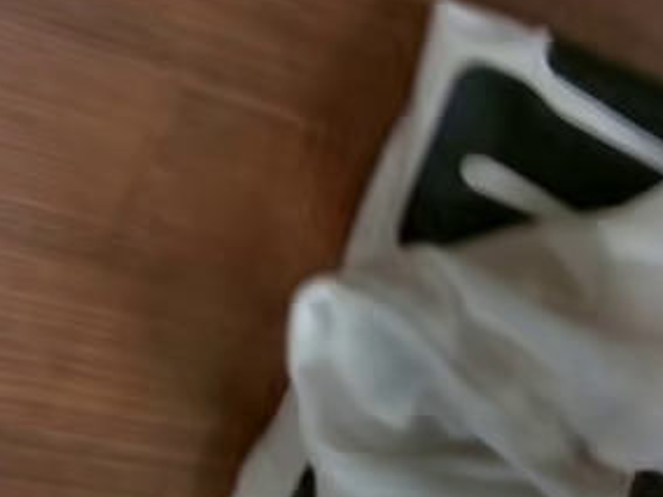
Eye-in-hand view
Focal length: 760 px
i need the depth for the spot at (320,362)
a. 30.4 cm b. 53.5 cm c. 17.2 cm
c
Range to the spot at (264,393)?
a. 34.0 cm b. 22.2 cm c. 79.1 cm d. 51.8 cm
b
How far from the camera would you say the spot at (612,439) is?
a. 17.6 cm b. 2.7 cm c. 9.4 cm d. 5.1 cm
a
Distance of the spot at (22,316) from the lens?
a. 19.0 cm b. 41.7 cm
a
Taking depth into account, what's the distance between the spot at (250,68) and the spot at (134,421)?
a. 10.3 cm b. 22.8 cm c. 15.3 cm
a
